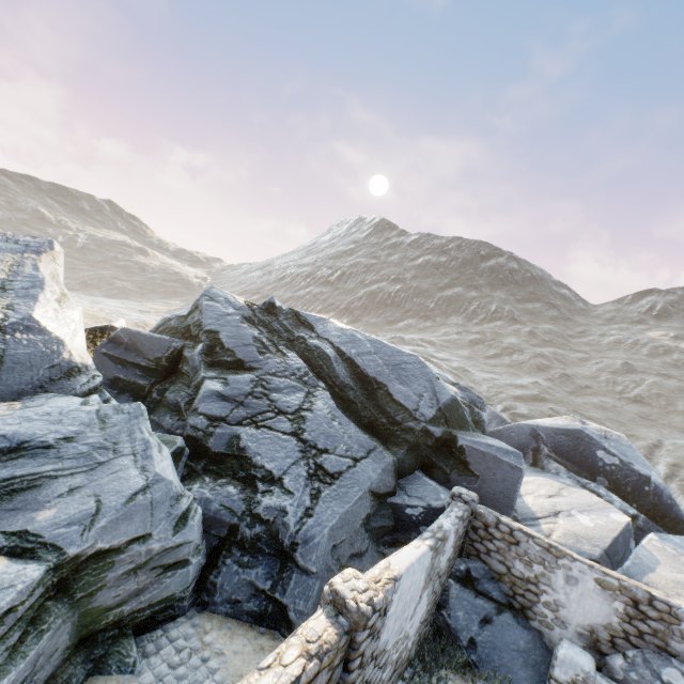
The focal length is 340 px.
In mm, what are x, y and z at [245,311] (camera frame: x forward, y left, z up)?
(14664, 4147, 1306)

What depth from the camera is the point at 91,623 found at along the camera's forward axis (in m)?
5.74

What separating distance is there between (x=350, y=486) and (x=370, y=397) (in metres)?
4.65

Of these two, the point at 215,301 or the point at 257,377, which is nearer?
the point at 257,377

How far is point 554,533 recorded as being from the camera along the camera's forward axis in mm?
10680

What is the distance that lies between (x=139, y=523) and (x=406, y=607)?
202 inches

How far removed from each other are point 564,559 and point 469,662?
3.29 meters

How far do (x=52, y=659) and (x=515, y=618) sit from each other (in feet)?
31.4

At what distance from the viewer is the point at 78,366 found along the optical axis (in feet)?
32.6

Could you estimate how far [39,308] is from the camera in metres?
9.70

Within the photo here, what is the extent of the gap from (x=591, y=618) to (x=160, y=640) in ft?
31.0

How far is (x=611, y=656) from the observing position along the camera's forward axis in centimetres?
770

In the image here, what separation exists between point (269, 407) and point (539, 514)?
9806 millimetres

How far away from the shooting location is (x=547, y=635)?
8328mm

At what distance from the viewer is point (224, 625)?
24.0ft

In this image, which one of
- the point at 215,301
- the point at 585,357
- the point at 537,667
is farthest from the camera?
the point at 585,357

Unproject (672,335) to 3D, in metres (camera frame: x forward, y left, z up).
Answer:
(68.06, -65.83, 1.38)

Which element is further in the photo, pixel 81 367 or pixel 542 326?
pixel 542 326

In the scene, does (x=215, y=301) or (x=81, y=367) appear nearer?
(x=81, y=367)

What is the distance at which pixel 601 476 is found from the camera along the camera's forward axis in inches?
609

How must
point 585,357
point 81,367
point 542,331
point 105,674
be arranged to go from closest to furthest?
point 105,674 → point 81,367 → point 585,357 → point 542,331

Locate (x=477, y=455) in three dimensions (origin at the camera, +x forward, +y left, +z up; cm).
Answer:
(1174, -464, -391)

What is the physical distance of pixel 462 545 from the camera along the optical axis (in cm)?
941
